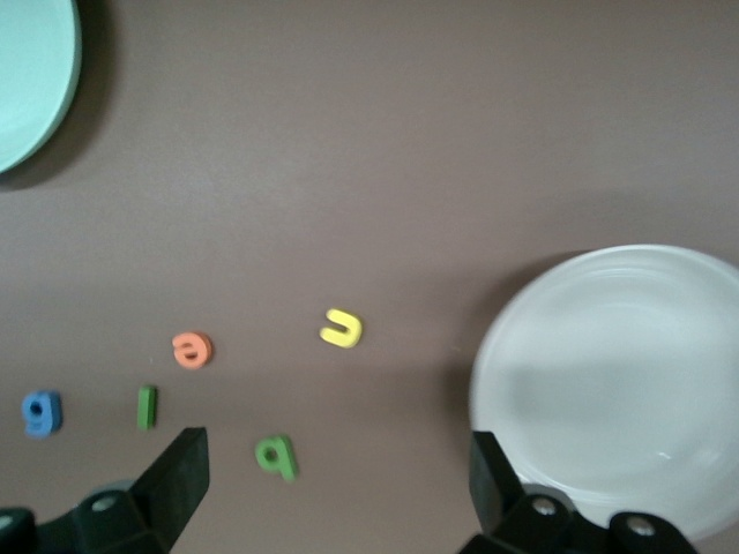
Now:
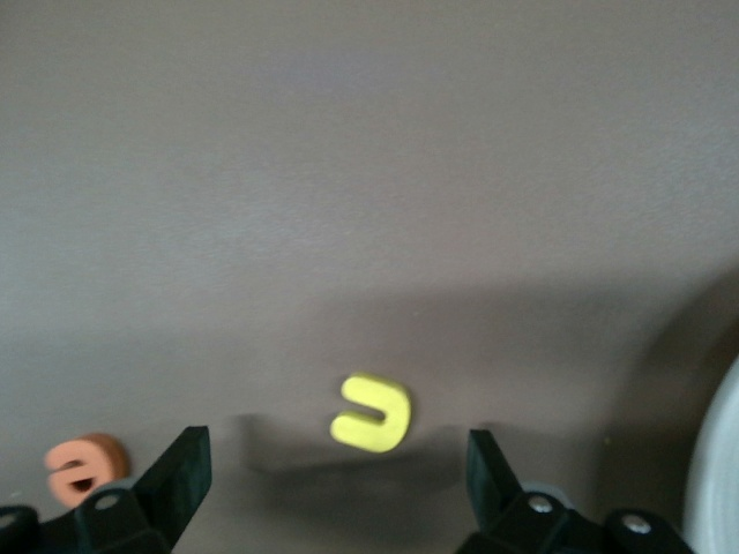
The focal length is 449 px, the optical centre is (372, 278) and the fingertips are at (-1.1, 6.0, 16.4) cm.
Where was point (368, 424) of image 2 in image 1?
[340, 333]
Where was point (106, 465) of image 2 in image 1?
[203, 347]
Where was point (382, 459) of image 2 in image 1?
[347, 351]
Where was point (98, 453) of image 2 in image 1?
[198, 340]
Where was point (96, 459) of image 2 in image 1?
[198, 343]
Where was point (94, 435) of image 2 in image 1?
[195, 331]
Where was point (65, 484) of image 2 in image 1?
[183, 354]
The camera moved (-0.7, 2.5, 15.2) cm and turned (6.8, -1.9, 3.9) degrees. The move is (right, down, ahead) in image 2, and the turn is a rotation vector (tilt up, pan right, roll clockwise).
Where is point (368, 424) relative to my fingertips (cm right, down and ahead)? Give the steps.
In image 1: (340, 333)
Lens distortion: small, but the shift is too small to rely on once the turn is undone
Depth by eye ≈ 15.5 cm
Right of the camera = (x − centre x) × depth / focal length = (368 − 372) × 15.5 / 449 = -0.1 cm
Down from the camera = (y − centre y) × depth / focal length = (424 − 278) × 15.5 / 449 = 5.0 cm
From the fingertips = (right, down, depth) − fingertips = (-0.1, 5.0, 15.5) − (-1.1, 6.0, 16.4) = (1.0, -1.0, -0.9) cm
Between the fingers? maybe
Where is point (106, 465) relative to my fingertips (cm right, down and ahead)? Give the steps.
In image 1: (203, 347)
Lens distortion: small
Corrected for the turn = (203, 347) rotated by (-6.8, 1.9, -3.9) degrees = (222, 413)
Parallax in x = 222 − 106 = 116 px
Pixels from centre = 222 − 372 = -150 px
Depth = (focal length × move right − pixels from centre × move ahead) / parallax = (449 × (-0.7) − (-150) × 15.2) / 116 = (-314.3 − (-2280)) / 116 = 1965.7 / 116 = 16.9 cm
Right of the camera ≈ -10.1 cm
Down from the camera ≈ 7.2 cm
From the fingertips = (right, down, depth) − fingertips = (-10.1, 7.2, 16.9) − (-1.1, 6.0, 16.4) = (-9.0, 1.2, 0.5) cm
Between the fingers? no
